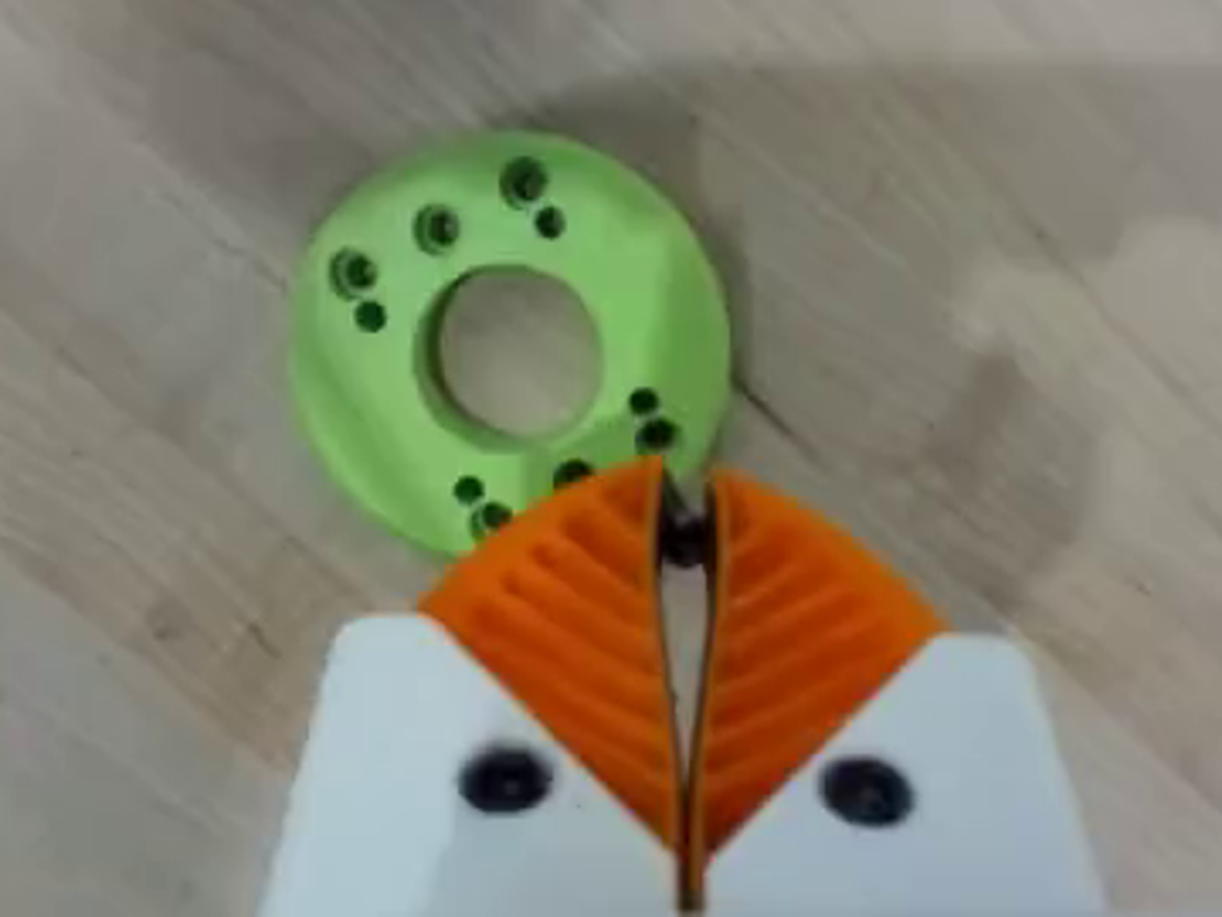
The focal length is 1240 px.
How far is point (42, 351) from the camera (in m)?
0.26
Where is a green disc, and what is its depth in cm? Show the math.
Position in the image: (510, 198)
Endpoints: (296, 399), (706, 266)
Size in the image = sqrt((706 - 296)^2 + (399 - 266)^2) = 431 px
Physical size: about 8.6 cm
Depth = focal length * physical size / size in the image = 1240 * 8.6 / 431 = 24.7 cm
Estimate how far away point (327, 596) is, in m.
0.28
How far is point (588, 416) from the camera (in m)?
0.25
